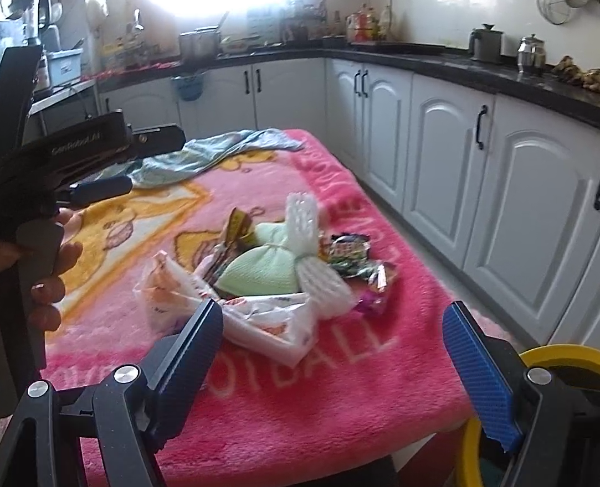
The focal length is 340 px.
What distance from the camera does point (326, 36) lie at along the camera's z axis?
198.5 cm

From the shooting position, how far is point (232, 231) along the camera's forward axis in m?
0.40

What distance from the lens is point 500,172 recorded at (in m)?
0.77

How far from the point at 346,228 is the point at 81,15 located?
203.5cm

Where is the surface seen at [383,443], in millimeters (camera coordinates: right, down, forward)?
(60, 155, 224)

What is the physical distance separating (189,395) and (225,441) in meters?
0.17

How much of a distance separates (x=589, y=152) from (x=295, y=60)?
1561 mm

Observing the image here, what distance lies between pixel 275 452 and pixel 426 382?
0.14 meters

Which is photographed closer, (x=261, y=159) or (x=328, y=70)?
(x=261, y=159)

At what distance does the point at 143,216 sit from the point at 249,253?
26.7 cm

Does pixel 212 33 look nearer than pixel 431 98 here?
No

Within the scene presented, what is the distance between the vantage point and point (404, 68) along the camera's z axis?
1053 mm

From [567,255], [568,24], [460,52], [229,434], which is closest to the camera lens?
[229,434]

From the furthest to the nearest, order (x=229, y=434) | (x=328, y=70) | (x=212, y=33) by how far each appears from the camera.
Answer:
(x=328, y=70), (x=212, y=33), (x=229, y=434)

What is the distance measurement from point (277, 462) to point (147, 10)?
2.40 metres

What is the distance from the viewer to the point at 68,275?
1.336 ft

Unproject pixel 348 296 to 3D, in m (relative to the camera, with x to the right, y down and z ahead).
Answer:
(0.045, 0.050, 0.314)

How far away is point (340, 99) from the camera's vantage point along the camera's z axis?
165.9 centimetres

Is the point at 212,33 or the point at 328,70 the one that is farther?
the point at 328,70

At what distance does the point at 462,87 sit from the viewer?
812 mm

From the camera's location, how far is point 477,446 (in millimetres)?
242

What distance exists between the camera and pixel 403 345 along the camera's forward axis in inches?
11.41

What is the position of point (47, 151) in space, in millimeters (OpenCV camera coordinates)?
(-132, -43, 135)
